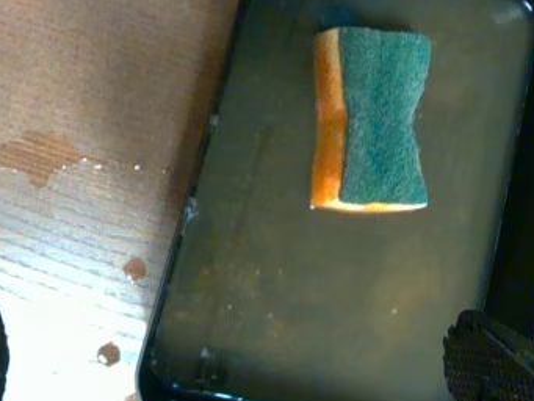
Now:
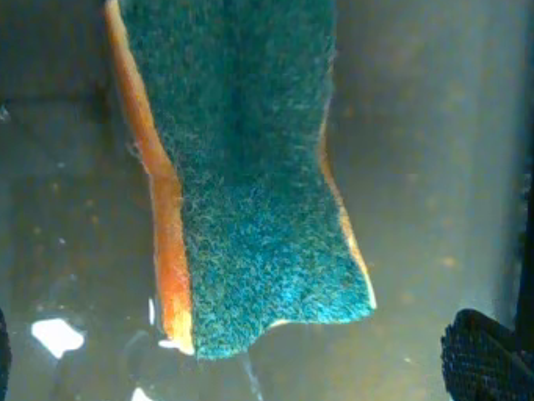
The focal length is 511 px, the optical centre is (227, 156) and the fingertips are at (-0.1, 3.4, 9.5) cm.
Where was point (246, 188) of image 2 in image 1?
[377, 126]
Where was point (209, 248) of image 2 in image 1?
[358, 147]
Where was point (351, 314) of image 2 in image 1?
[416, 199]
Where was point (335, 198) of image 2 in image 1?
[415, 143]
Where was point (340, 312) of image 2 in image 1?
[411, 197]
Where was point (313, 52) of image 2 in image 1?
[418, 71]
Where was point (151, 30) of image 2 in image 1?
[351, 45]
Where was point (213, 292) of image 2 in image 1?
[356, 168]
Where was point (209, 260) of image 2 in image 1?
[356, 153]
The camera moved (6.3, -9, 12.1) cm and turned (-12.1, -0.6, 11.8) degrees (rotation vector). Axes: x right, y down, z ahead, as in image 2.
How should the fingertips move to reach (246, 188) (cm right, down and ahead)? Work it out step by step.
Match in image 1: (377, 126)
Lens distortion: small
With the camera's turn undone = (377, 126) rotated by (12.1, 0.6, -11.8) degrees = (368, -17)
Disparity in y = -17 - 188 = -205 px
Pixels from centre = -17 - 156 = -173 px
Depth = (focal length * move down - pixels from centre * move ahead) / disparity = (511 * (-9) - (-173) * 12.1) / (-205) = (-4599 - (-2093.3)) / (-205) = -2505.7 / (-205) = 12.2 cm
Right of the camera = (x - centre x) * depth / focal length = (246 - 227) * 12.2 / 511 = 0.5 cm
Down from the camera = (y - centre y) * depth / focal length = (188 - 156) * 12.2 / 511 = 0.8 cm
Offset = (right, down, depth) - fingertips = (0.5, 0.8, 12.2) - (-0.1, 3.4, 9.5) = (0.6, -2.6, 2.7) cm
Between the fingers? no
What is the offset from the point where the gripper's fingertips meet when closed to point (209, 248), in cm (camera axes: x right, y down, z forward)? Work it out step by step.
Match in image 1: (358, 147)
Lens distortion: small
With the camera's turn undone = (358, 147) rotated by (12.1, 0.6, -11.8) degrees = (352, 9)
Disparity in y = 9 - 248 = -239 px
Pixels from centre = 9 - 156 = -147 px
Depth = (focal length * move down - pixels from centre * move ahead) / disparity = (511 * (-9) - (-147) * 12.1) / (-239) = (-4599 - (-1778.7)) / (-239) = -2820.3 / (-239) = 11.8 cm
Right of the camera = (x - centre x) * depth / focal length = (209 - 227) * 11.8 / 511 = -0.4 cm
Down from the camera = (y - centre y) * depth / focal length = (248 - 156) * 11.8 / 511 = 2.1 cm
Offset = (right, down, depth) - fingertips = (-0.4, 2.1, 11.8) - (-0.1, 3.4, 9.5) = (-0.3, -1.3, 2.3) cm
Between the fingers? no
